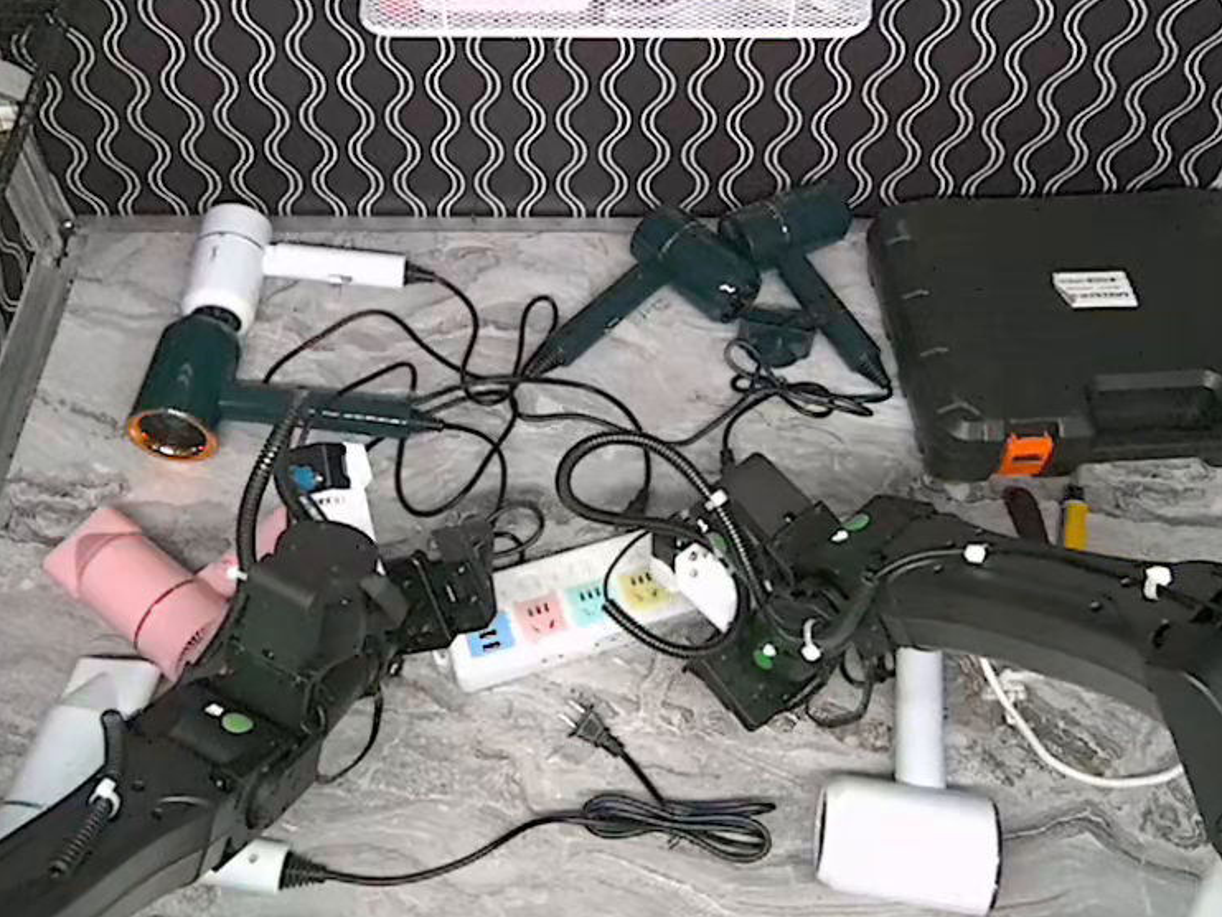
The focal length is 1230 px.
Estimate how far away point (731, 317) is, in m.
1.13
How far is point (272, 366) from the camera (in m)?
1.12
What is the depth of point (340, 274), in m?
1.16
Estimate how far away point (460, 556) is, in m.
0.78
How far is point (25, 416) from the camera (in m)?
1.09
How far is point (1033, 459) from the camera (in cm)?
101.0
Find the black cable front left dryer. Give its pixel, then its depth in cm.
(726, 830), 85.3 cm
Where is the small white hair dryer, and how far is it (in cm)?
(233, 258), 113.6 cm
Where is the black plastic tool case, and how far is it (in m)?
(1036, 332), 1.069 m
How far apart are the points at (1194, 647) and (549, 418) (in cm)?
65.2
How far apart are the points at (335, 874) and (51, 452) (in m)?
0.45
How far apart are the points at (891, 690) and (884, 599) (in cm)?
30.4
